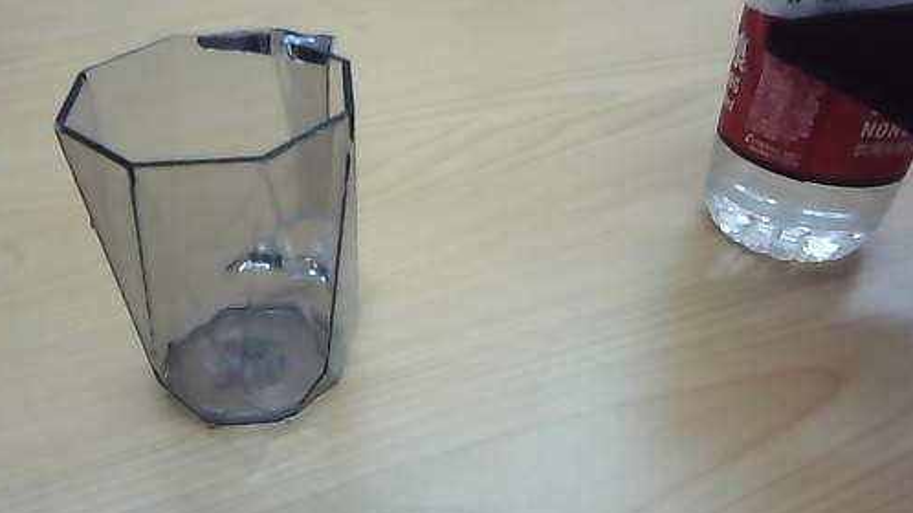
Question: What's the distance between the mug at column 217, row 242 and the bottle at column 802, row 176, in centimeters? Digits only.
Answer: 21.3

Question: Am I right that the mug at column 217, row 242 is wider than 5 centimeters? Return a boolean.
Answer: true

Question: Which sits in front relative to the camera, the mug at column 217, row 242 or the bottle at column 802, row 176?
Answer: mug

